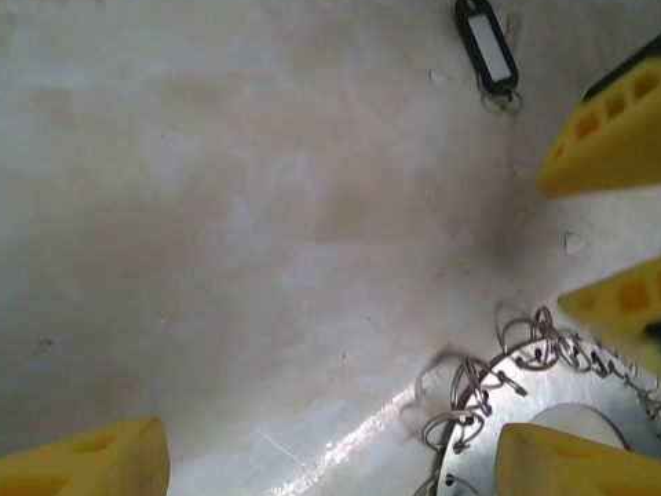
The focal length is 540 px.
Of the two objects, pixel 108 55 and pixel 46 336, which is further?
pixel 108 55

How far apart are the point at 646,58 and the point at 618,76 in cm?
1.1

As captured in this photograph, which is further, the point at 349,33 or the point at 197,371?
the point at 349,33

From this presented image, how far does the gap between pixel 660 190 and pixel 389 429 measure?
7.98 inches

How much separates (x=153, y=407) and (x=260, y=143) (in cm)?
9.2

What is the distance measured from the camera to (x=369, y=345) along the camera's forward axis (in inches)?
7.58

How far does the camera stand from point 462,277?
0.709 feet

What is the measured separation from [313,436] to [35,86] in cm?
13.8

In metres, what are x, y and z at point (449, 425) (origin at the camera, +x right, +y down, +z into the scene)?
(0.044, 0.066, 0.201)

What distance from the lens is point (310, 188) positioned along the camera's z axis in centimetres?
19.3

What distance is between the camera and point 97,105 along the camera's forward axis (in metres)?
0.17

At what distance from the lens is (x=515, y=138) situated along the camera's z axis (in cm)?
24.3

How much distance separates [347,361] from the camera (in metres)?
0.19

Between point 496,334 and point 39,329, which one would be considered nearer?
point 39,329

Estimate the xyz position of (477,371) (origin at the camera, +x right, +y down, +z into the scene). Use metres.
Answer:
(0.057, 0.048, 0.211)

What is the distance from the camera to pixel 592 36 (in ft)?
0.92

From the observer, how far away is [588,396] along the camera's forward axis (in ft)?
0.77
